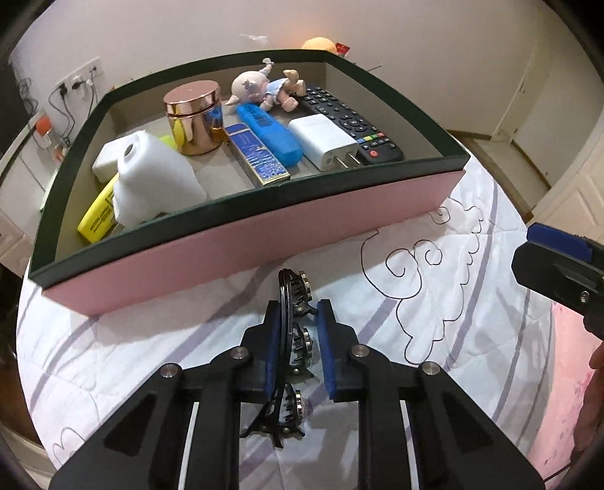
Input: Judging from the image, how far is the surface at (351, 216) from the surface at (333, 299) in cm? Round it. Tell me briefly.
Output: It comes to 5 cm.
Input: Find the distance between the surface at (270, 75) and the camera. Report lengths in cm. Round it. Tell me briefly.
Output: Looks like 23 cm.
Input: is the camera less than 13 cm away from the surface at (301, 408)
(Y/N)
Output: Y
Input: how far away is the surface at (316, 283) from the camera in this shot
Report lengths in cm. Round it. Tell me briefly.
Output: Depth: 13 cm.
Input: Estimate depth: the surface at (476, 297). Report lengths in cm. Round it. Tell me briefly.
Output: Looks like 13 cm.
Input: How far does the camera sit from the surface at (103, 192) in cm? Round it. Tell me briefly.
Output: Looks like 12 cm.
